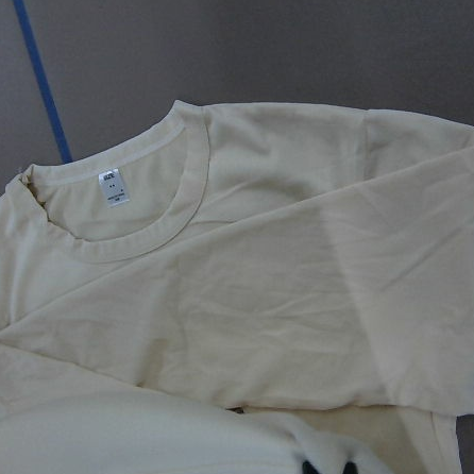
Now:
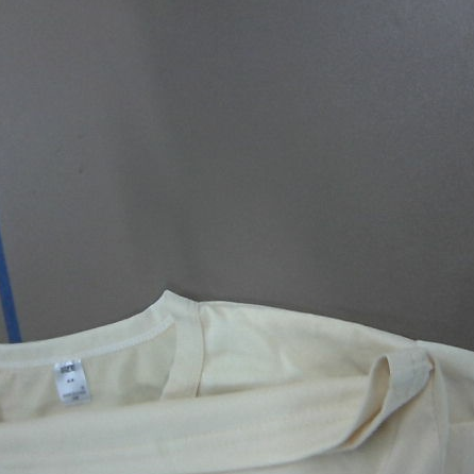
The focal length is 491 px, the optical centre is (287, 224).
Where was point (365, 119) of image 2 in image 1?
out of view
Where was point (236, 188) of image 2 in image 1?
[223, 8]
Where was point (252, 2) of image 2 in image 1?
out of view
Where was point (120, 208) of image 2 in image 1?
[134, 40]
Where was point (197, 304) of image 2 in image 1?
[200, 108]
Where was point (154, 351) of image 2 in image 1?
[172, 152]
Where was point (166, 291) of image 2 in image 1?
[176, 102]
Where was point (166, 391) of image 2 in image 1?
[183, 182]
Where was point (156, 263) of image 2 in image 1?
[166, 81]
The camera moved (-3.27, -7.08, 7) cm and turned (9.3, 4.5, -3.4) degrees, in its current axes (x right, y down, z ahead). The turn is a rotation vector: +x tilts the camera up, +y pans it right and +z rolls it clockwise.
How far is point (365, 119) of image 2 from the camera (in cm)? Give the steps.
Match in image 1: out of view, so can't triangulate
Estimated depth: about 24.4 cm
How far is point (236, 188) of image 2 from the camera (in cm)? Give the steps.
Match in image 1: (223, 8)
Lens distortion: small
Corrected for the turn = (223, 8) rotated by (-9.3, -4.5, 3.4) degrees = (198, 91)
Shift in y = 91 - 188 = -97 px
Pixels from centre = 91 - 224 = -133 px
Depth = (focal length * move down - pixels from centre * move ahead) / shift = (491 * (-7.08) - (-133) * 7) / (-97) = (-3476.28 - (-931)) / (-97) = -2545.28 / (-97) = 26.2 cm
